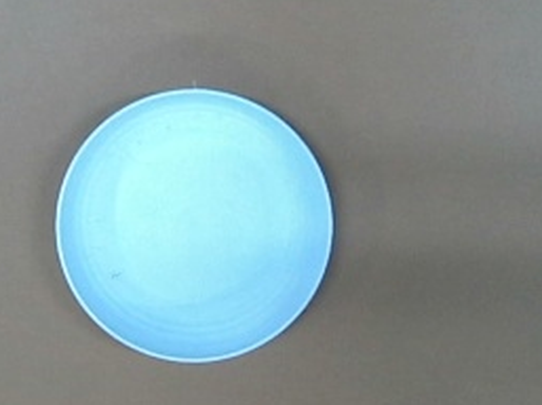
- Can you tell whether the blue plate located at (197, 224) is broader than 0.13 m? (yes/no)
= Yes.
- Depth estimate for the blue plate located at (197, 224), please. (in m) Leave out the unit.
= 0.611
